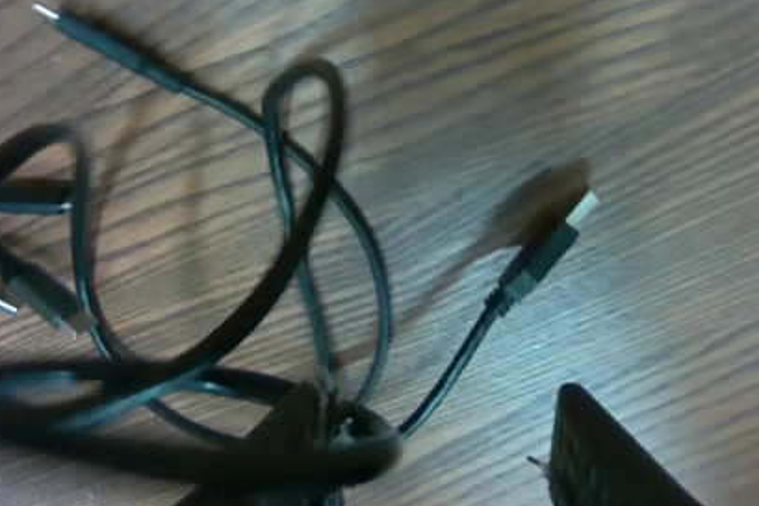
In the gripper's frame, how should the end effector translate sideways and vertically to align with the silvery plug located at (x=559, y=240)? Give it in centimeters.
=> right: 3.3, down: 2.6
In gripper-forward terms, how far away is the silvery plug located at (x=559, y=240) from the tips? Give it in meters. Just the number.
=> 0.102
